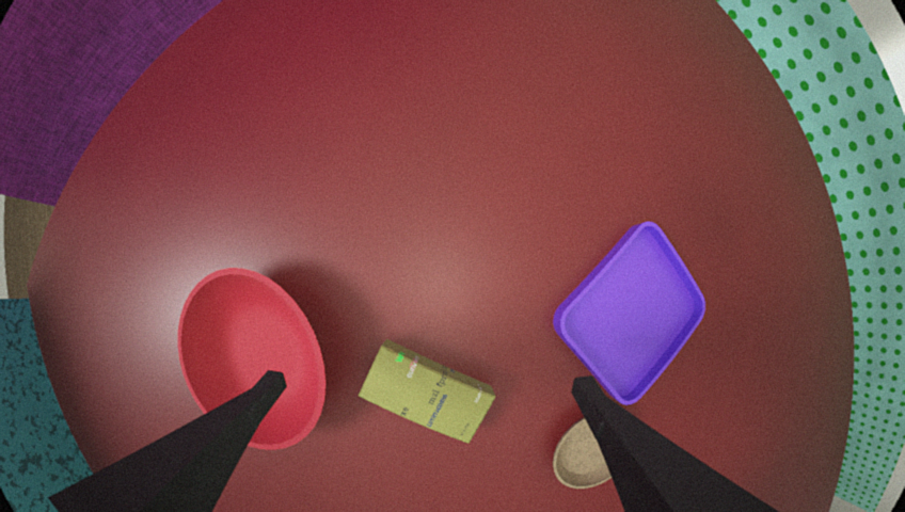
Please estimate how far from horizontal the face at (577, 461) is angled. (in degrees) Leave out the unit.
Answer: 0
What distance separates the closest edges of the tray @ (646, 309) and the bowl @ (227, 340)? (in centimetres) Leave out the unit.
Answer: 11
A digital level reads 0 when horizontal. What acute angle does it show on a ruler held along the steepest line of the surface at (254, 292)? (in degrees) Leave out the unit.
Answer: 47
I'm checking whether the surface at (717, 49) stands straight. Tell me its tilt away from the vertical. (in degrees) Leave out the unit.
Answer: 90
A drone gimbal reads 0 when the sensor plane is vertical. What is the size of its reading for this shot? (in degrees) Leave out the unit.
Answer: 86
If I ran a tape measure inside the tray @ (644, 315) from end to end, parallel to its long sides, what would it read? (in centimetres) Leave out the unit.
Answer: 8
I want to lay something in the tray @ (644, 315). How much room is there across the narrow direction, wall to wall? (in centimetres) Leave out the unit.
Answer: 7
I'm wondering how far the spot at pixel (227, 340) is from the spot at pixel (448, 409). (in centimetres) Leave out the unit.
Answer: 13
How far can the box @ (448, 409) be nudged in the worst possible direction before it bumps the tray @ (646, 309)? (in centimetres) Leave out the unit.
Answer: 4
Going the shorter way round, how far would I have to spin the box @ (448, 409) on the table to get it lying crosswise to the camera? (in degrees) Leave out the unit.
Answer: 26
